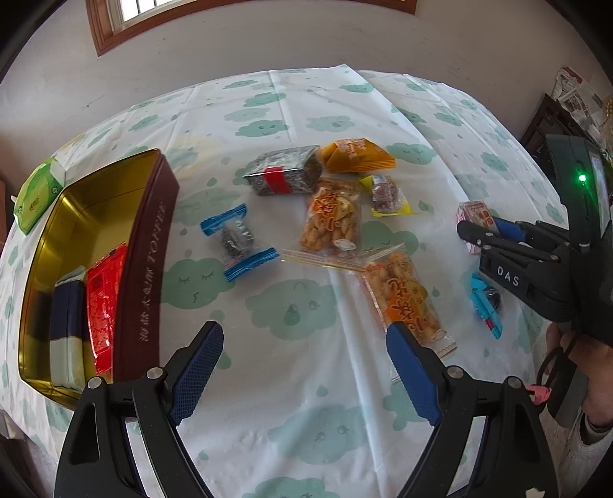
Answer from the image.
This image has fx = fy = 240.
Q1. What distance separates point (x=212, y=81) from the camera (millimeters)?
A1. Its depth is about 386 mm.

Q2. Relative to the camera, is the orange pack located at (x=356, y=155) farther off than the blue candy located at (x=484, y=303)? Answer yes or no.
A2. yes

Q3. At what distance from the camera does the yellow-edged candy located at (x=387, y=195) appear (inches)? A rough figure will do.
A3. Looks like 7 in.

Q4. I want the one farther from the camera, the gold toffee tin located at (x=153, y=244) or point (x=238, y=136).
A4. Point (x=238, y=136).

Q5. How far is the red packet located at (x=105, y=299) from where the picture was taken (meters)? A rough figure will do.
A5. I'd estimate 0.15 m.

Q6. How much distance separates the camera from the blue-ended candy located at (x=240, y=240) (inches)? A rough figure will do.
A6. That's 7 in.

